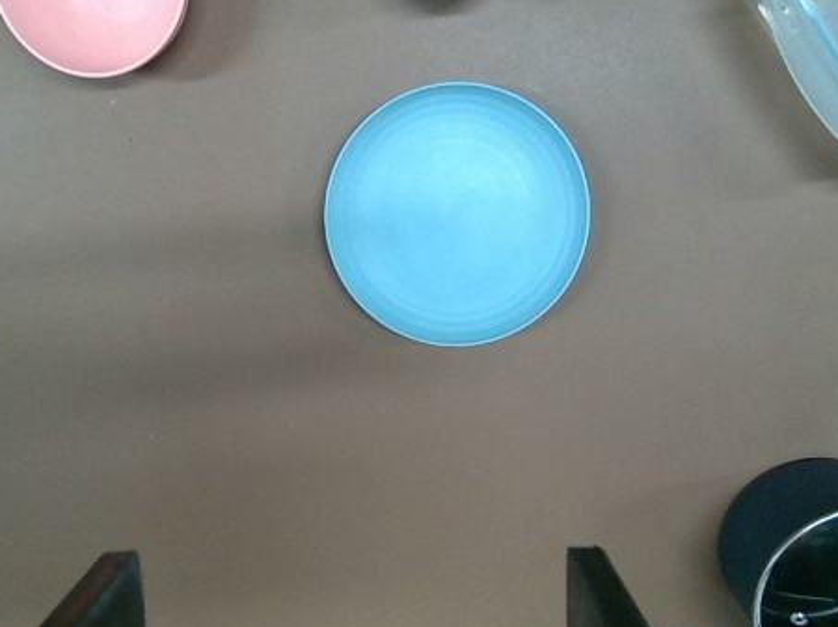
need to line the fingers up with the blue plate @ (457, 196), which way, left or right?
Confirmed: right.
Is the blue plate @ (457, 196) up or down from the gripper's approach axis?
Move the gripper up.
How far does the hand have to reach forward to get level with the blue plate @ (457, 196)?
Approximately 16.1 in.
